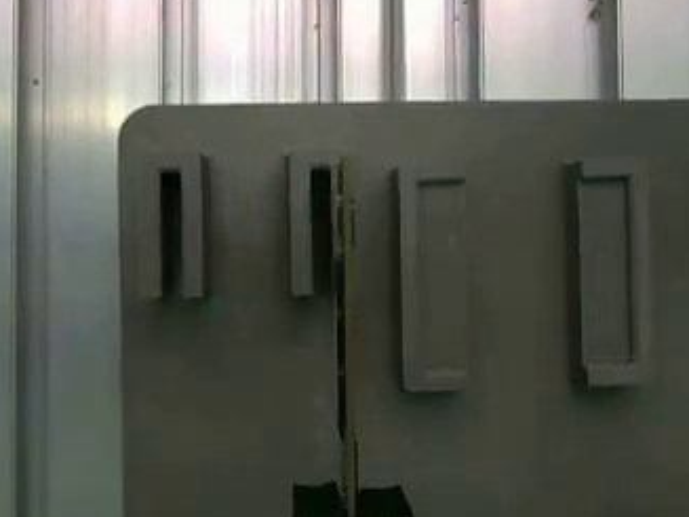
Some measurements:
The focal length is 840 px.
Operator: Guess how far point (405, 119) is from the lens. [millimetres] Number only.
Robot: 224
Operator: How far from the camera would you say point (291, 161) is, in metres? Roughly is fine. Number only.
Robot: 0.20
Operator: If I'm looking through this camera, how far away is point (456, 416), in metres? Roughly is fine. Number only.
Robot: 0.23
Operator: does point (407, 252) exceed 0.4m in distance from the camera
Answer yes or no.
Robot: No.
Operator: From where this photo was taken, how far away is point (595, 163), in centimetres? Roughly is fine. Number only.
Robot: 22
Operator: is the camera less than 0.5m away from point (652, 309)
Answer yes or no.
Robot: Yes.
